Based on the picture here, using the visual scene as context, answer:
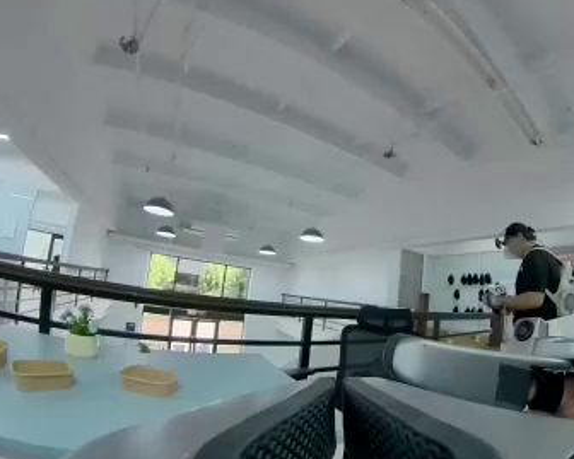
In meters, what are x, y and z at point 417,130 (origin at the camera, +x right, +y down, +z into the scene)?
(1.882, -1.517, 3.424)

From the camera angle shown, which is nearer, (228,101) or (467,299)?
(228,101)

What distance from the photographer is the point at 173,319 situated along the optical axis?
6.822m

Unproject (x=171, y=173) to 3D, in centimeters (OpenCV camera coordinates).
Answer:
(-245.9, -120.5, 541.7)

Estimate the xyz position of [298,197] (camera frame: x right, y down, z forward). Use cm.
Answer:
(25.0, -76.0, 604.3)

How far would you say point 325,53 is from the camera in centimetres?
251.1

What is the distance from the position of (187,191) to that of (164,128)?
1.999 meters

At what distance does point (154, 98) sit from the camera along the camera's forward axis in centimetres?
369.9

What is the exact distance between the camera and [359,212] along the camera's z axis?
5.594 metres

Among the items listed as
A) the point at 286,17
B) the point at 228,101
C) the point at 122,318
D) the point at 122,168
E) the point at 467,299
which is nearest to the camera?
the point at 286,17

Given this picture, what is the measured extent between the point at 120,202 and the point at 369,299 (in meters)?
6.357

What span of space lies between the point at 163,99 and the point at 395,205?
175.49 inches

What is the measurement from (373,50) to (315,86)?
0.943 m

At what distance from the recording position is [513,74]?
5.887 ft

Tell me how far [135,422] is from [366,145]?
4.602 meters

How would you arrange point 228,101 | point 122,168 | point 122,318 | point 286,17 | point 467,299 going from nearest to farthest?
1. point 286,17
2. point 228,101
3. point 467,299
4. point 122,168
5. point 122,318

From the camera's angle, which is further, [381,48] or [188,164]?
[188,164]

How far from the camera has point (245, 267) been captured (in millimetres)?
6858

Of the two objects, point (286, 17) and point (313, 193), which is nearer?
point (286, 17)

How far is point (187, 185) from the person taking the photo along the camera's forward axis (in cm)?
602.0

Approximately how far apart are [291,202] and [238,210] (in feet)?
4.727

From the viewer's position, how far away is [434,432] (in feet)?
0.171

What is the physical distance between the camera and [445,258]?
505.5 cm
